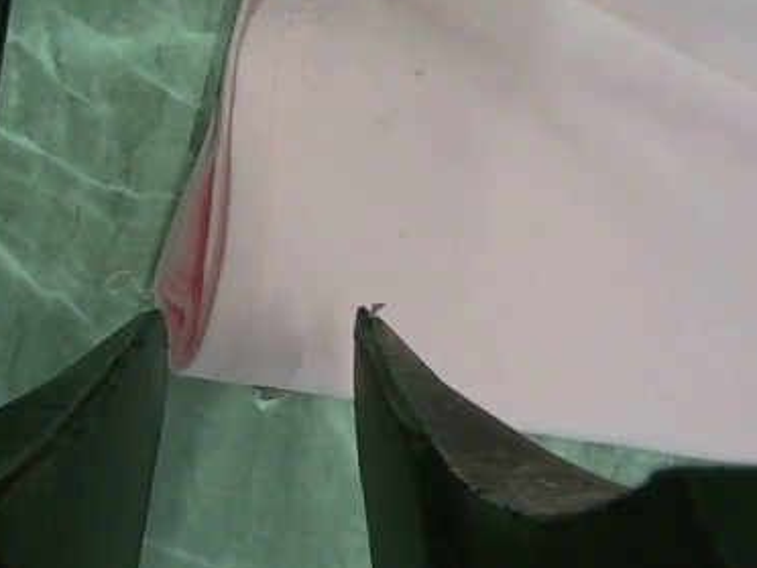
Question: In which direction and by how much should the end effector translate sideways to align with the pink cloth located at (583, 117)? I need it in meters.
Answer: Right 0.083 meters.

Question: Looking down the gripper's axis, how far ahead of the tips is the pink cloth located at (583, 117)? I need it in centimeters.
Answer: 7.8 centimeters.

